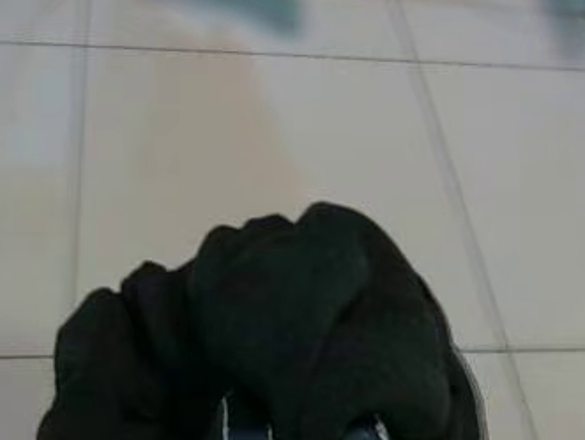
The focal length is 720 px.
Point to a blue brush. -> I'd need a view that shows the blue brush, and this one doesn't.
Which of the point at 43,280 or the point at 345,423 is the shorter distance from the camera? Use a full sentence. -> Of the point at 43,280 and the point at 345,423, the one in front from the camera's view is the point at 345,423.
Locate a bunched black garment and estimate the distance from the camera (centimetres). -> 273,310, 10.8 centimetres
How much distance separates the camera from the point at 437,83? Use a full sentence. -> The point at 437,83 is at a depth of 129.3 centimetres.
